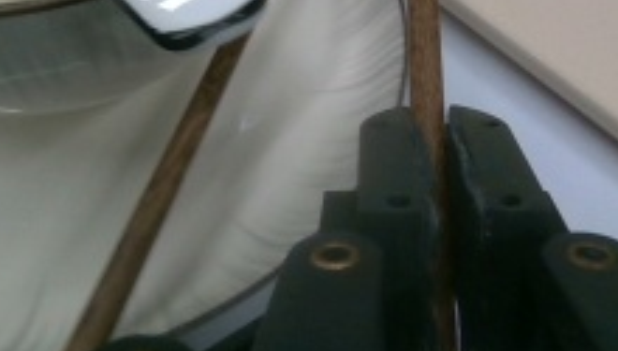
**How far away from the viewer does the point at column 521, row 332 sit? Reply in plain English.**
From the lens, the point at column 521, row 332 is about 80mm away.

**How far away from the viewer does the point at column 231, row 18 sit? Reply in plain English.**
From the lens, the point at column 231, row 18 is about 86mm away.

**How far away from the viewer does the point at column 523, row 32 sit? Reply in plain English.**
From the lens, the point at column 523, row 32 is about 207mm away.

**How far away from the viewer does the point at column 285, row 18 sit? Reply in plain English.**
From the lens, the point at column 285, row 18 is about 192mm away.

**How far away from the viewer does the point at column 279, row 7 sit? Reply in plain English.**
From the lens, the point at column 279, row 7 is about 194mm away.

